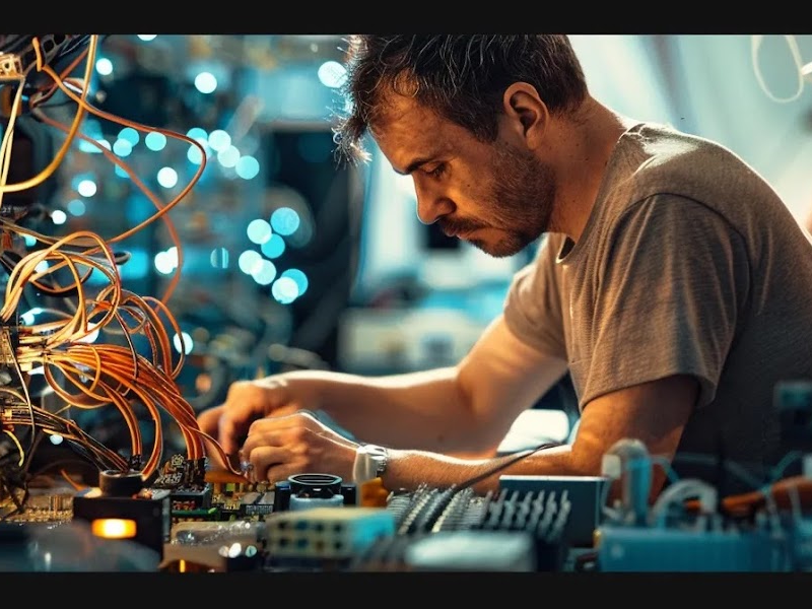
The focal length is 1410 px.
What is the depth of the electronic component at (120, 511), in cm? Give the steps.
Opposite edges: (71, 517), (170, 517)
Physical span ≈ 12.8 cm
Span in pixels = 170 - 71 = 99 px
Distance from the camera = focal length · physical span / span in pixels = 1410 · 12.8 / 99 = 182.3 cm
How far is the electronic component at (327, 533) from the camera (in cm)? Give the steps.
Opposite edges: (260, 540), (394, 534)
Physical span ≈ 16.3 cm
Span in pixels = √((394 - 260)² + (540 - 534)²) = 134 px
Distance from the camera = focal length · physical span / span in pixels = 1410 · 16.3 / 134 = 171.5 cm
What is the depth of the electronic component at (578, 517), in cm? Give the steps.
Opposite edges: (499, 489), (607, 491)
Physical span ≈ 13.5 cm
Span in pixels = √((607 - 499)² + (491 - 489)²) = 108 px
Distance from the camera = focal length · physical span / span in pixels = 1410 · 13.5 / 108 = 176.2 cm
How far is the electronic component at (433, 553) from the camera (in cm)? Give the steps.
Opposite edges: (360, 557), (537, 557)
Physical span ≈ 21.0 cm
Span in pixels = 537 - 360 = 177 px
Distance from the camera = focal length · physical span / span in pixels = 1410 · 21.0 / 177 = 167.3 cm
